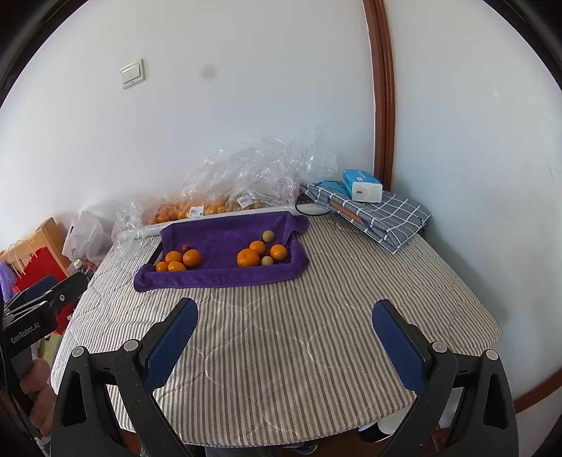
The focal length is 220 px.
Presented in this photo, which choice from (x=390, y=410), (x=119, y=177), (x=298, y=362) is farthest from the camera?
(x=119, y=177)

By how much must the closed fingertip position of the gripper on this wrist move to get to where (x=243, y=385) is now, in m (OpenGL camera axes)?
(-0.056, -0.158, -0.106)

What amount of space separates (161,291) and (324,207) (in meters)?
0.45

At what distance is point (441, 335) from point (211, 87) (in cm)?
80.7

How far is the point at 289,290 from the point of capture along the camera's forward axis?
14.82 inches

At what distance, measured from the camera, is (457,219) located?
0.42 meters

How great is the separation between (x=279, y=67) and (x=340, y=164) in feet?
1.28

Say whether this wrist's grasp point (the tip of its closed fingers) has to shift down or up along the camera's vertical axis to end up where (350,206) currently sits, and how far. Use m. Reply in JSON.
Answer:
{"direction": "up", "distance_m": 0.110}

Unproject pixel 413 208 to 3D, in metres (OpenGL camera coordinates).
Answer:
(0.362, 0.084, -0.527)

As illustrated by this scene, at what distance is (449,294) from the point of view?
1.028 feet

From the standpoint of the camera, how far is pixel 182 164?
62.2cm

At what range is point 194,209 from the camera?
0.62 meters

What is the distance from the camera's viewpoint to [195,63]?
0.45 m

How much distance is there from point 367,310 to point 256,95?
2.060 ft

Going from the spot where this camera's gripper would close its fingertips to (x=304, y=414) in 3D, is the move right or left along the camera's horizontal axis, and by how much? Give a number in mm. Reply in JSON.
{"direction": "right", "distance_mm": 22}

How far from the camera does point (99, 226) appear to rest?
57.6 centimetres

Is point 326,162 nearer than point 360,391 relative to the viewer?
No

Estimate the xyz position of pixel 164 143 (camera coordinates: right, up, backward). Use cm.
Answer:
(-38.7, 30.4, -57.1)

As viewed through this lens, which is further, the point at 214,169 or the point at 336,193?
the point at 214,169

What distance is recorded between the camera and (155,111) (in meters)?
0.50

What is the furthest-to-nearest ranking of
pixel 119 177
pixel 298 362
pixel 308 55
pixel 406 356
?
pixel 119 177 > pixel 308 55 > pixel 298 362 > pixel 406 356

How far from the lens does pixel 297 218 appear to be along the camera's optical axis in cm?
53.8

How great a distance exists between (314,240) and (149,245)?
0.46m

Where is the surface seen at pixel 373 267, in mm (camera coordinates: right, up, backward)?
(176, -59, -402)

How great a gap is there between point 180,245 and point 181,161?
0.29 m

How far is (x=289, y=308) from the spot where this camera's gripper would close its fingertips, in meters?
0.23

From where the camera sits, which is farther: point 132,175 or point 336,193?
point 132,175
